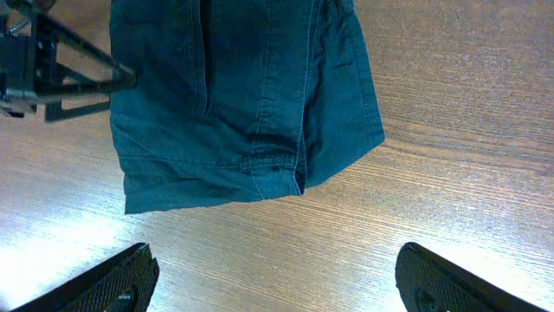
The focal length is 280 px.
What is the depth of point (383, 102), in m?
0.273
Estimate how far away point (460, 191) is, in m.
0.256
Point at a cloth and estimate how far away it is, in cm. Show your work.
Location: (245, 120)
Opposite edges: (112, 107), (372, 83)
Size in the image = sqrt((372 - 112)^2 + (107 - 83)^2) = 261 px
Physical size: about 25.4 cm
Distance from the camera = focal length * physical size / size in the image = 280 * 25.4 / 261 = 27.2 cm
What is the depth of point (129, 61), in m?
0.288
